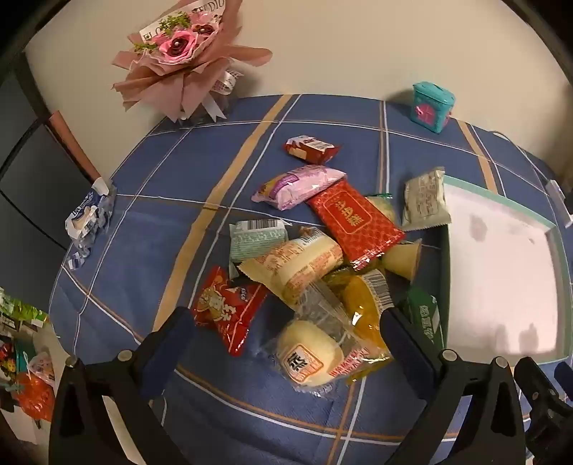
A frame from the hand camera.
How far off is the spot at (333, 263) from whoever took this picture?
204 millimeters
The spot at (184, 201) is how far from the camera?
322 millimeters
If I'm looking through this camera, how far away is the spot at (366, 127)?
344 millimeters
